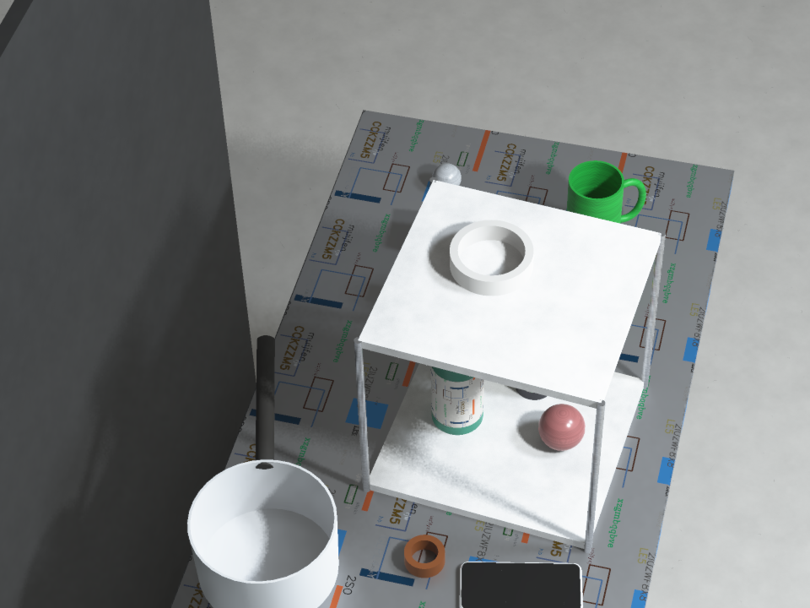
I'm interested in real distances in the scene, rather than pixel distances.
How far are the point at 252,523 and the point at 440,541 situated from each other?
0.745ft

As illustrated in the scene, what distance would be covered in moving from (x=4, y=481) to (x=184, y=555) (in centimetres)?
85.9

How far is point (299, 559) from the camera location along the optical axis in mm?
2303

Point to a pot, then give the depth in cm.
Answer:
(265, 522), 233.9 cm

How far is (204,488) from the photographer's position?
89.02 inches

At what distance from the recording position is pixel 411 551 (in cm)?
229.6

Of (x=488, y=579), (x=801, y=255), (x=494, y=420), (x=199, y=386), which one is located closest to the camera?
(x=488, y=579)

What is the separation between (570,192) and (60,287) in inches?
26.25

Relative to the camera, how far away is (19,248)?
221.3 cm

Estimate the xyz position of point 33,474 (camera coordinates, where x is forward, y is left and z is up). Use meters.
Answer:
(2.385, 0.451, -0.206)

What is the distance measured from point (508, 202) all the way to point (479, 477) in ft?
1.104

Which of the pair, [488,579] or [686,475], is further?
[686,475]

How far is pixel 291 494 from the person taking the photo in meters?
2.323

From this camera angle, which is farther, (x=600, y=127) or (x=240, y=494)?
(x=600, y=127)

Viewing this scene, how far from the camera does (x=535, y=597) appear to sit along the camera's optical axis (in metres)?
2.258

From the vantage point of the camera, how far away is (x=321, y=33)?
4057mm

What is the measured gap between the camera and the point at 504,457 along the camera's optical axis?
2.384 metres

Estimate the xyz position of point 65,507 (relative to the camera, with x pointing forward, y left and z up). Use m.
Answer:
(2.522, 0.436, -0.262)
